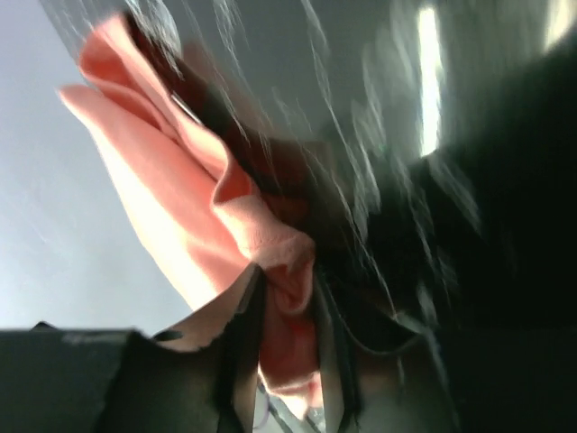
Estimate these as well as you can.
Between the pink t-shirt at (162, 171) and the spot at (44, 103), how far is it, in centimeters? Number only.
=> 58.2
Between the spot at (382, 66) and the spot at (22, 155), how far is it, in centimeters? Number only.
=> 72.8
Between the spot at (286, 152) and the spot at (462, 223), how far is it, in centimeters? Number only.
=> 6.4
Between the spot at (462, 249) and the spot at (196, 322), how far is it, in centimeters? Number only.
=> 6.2
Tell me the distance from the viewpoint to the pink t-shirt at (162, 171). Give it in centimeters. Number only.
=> 16.8
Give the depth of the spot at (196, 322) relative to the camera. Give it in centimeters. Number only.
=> 8.2
